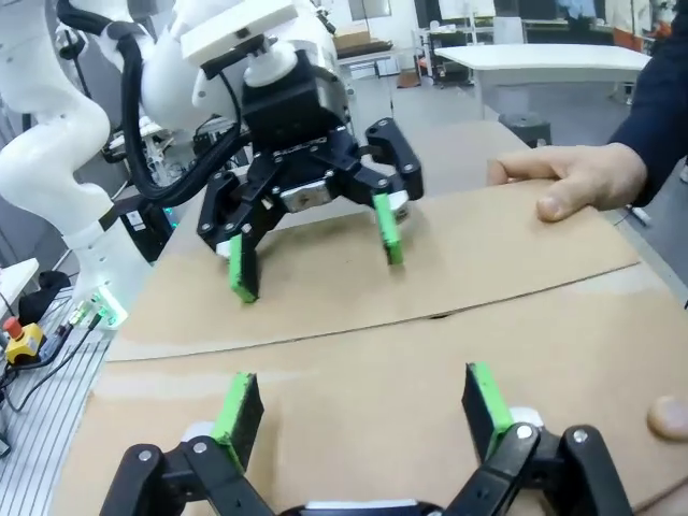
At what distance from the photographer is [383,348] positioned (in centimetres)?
18.7

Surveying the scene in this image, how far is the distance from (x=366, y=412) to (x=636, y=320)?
14.4 cm

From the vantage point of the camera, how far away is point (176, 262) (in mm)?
302

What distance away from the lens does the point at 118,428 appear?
0.570 ft

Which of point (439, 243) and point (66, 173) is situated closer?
point (439, 243)

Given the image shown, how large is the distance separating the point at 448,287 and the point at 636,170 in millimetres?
195

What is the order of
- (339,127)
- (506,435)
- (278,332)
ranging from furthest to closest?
(339,127), (278,332), (506,435)

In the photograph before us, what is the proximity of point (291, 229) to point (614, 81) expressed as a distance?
1.507m

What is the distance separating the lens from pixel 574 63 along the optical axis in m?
1.083

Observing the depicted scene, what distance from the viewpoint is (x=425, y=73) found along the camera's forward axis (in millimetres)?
4177

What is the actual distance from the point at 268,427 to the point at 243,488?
3.21 inches

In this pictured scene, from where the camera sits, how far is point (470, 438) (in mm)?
139

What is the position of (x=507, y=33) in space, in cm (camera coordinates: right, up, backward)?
(201.9, 288.4, -390.4)

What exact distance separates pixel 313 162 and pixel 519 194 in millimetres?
156

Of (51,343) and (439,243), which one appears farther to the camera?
(51,343)

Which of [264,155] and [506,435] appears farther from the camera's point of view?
[264,155]

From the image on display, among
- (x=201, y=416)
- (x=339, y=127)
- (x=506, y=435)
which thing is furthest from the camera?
(x=339, y=127)

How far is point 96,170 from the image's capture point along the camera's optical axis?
10.932 ft

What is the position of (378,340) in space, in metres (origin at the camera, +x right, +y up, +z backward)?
(0.017, -0.037, -0.192)

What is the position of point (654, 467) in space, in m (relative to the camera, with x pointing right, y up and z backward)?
(0.121, -0.078, -0.102)

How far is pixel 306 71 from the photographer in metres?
0.244

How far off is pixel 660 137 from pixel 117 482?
0.395 m

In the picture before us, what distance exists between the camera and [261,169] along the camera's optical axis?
0.852 feet
